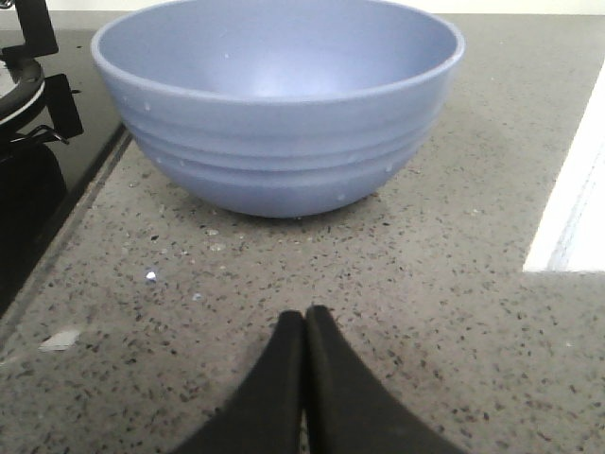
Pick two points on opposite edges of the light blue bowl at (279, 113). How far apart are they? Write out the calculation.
Real size ≈ 11.8 cm
Edges: (117, 108), (440, 108)
Apparent size = 440 − 117 = 323 px
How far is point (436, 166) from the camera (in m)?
0.256
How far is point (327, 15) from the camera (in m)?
0.235
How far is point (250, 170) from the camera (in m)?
0.159
